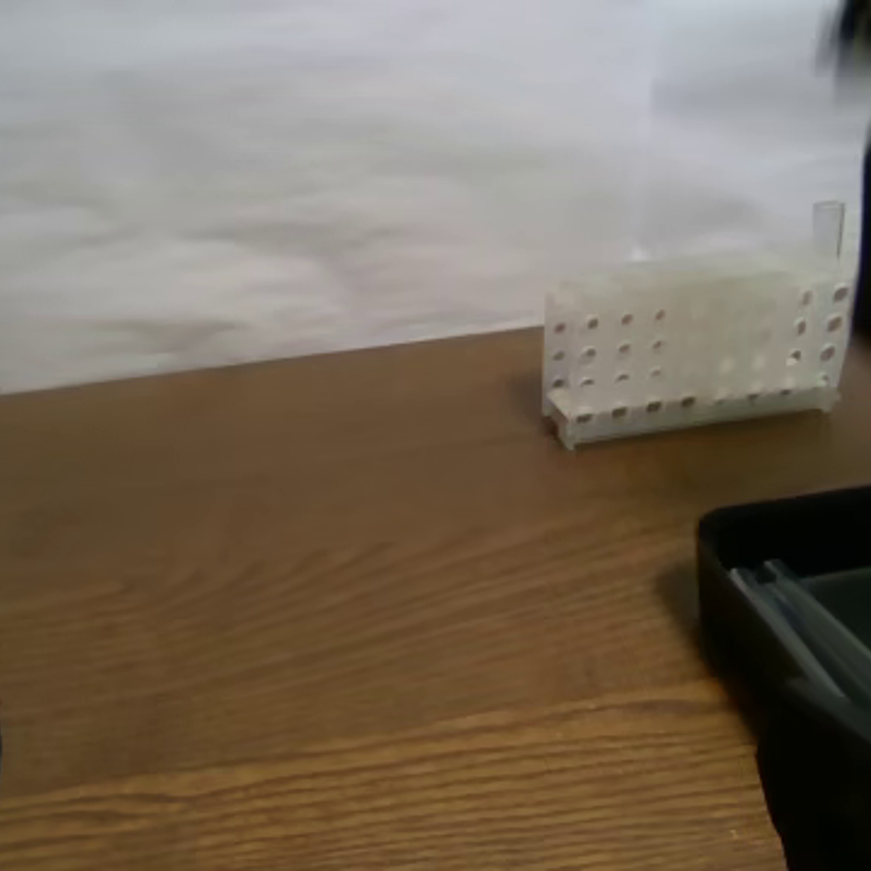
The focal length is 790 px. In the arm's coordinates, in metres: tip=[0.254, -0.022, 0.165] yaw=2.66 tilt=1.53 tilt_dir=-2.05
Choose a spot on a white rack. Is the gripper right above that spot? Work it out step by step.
White rack: pixel (695, 352)
Where the gripper would land: below the picture
Gap right in the picture ≈ 0.172 m
Gap up in the picture ≈ 0.370 m
Picture right, in the arm's axes = (cos(yaw), sin(yaw)) = (cos(2.66), sin(2.66)) = (-0.886, 0.463)
Picture up, in the arm's axes = (-sin(yaw), cos(yaw)) = (-0.463, -0.886)
Move = gap right × picture right + gap up × picture up = 0.172 × (-0.886, 0.463) + 0.370 × (-0.463, -0.886) = (-0.324, -0.248) m
New position = tip + move = (0.254, -0.022) + (-0.324, -0.248) = (-0.070, -0.270) m
Length of the move = √((-0.324)² + (-0.248)²) = 0.408 m
Lined up (within 0.02 m)? 0.408 ≥ 0.02, so no
